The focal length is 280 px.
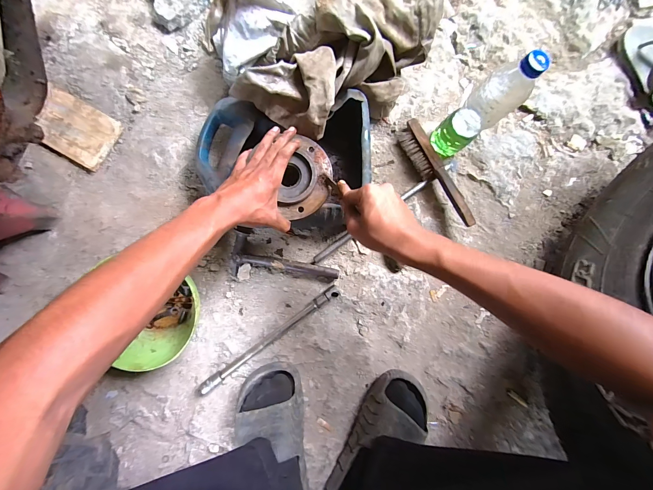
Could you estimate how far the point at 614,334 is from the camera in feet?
0.721

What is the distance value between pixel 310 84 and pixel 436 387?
58.0cm

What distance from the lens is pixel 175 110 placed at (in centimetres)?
54.0

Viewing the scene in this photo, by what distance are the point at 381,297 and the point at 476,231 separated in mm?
243

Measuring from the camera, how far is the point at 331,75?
1.378 feet

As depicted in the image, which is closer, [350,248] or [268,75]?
[268,75]

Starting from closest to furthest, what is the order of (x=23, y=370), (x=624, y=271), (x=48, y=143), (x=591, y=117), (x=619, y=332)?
1. (x=23, y=370)
2. (x=619, y=332)
3. (x=624, y=271)
4. (x=48, y=143)
5. (x=591, y=117)

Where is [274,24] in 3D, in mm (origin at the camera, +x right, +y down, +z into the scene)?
(-83, -351, 445)

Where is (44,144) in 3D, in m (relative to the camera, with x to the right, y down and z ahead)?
(-0.502, -0.178, 0.497)

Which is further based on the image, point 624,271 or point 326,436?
point 326,436

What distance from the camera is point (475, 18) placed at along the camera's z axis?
1.867 ft

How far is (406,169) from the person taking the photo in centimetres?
57.1

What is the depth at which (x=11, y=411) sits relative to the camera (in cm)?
16.2

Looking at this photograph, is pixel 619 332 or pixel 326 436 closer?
pixel 619 332

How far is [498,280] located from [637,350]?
4.03 inches

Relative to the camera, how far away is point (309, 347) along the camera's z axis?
1.758ft

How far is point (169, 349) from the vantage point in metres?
0.484

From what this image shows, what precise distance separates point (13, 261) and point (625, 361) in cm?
82.5

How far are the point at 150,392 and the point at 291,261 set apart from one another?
34.8cm

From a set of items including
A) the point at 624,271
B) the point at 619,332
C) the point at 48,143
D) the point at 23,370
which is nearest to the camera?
the point at 23,370

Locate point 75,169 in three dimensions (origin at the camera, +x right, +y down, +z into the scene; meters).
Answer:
(-0.459, -0.137, 0.512)

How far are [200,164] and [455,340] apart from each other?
57.8cm

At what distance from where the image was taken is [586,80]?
58.3 centimetres
